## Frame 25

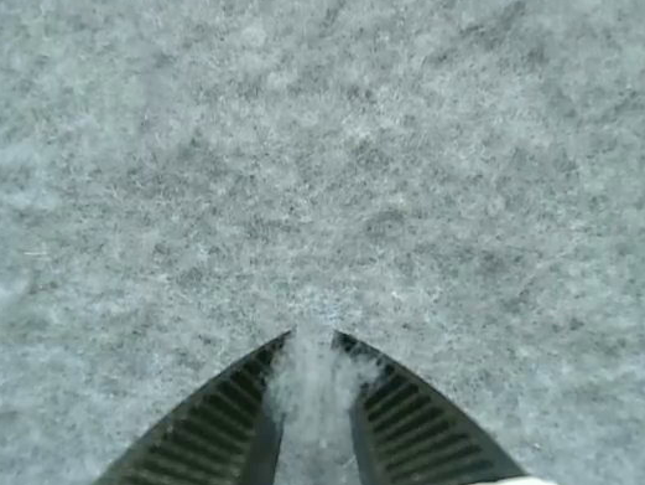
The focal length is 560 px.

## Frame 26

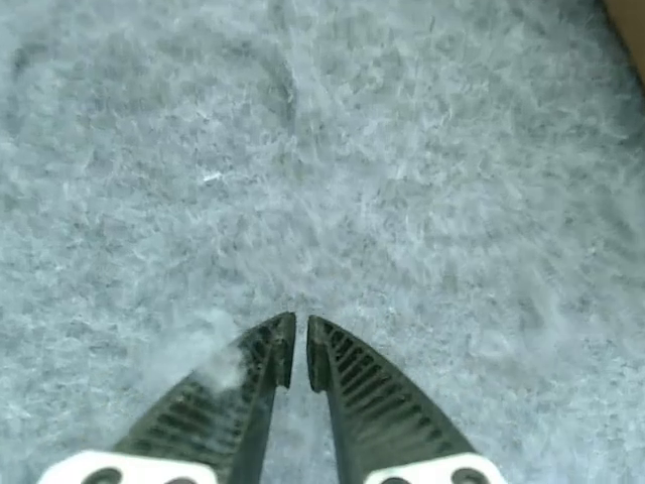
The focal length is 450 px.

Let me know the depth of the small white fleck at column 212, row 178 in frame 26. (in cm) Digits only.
13.8

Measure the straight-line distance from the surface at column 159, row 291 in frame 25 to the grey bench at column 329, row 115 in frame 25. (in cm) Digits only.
6.2

